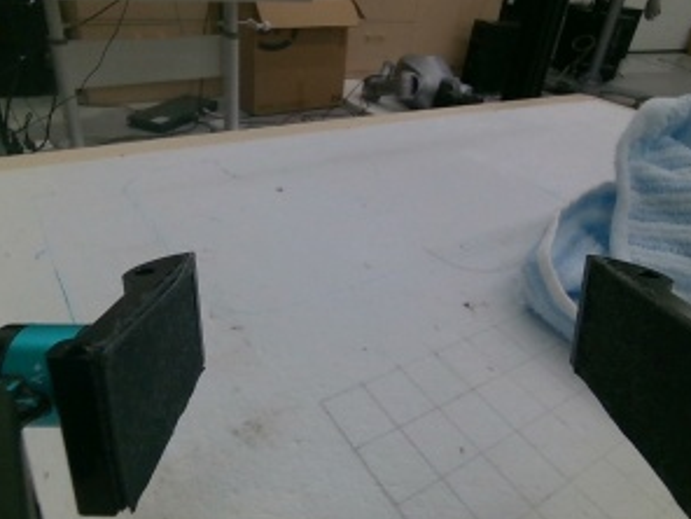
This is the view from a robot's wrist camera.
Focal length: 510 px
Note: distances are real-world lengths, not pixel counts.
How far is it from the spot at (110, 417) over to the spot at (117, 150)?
roughly 36.1 centimetres
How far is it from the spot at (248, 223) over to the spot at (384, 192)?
roughly 10.5 centimetres
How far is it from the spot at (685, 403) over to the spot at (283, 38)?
roughly 252.3 centimetres
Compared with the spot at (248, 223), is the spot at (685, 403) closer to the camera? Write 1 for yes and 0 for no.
1
